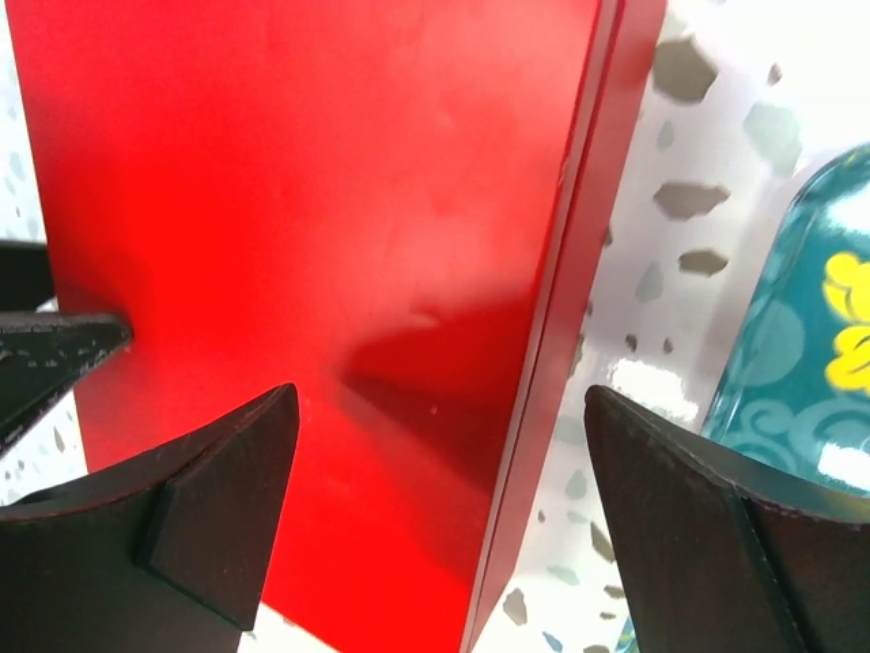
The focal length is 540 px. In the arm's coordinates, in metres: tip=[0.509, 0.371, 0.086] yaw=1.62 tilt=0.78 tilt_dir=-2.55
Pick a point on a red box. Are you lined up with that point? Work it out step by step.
Red box: at (309, 191)
Spot straight below the gripper: (440, 398)
Gap right in the picture: about -0.037 m
Gap up in the picture: about 0.056 m
Picture right, in the arm's axes = (cos(yaw), sin(yaw)) = (cos(1.62), sin(1.62)) = (-0.049, 0.999)
Picture up, in the arm's axes = (-sin(yaw), cos(yaw)) = (-0.999, -0.049)
Move = gap right * picture right + gap up * picture up = -0.037 * (-0.049, 0.999) + 0.056 * (-0.999, -0.049) = (-0.054, -0.040) m
New position = tip + move = (0.509, 0.371) + (-0.054, -0.040) = (0.455, 0.331) m
Distance to move = sqrt((-0.054)^2 + (-0.040)^2) = 0.067 m
Lined up (within 0.02 m)? 0.067 >= 0.02, so no
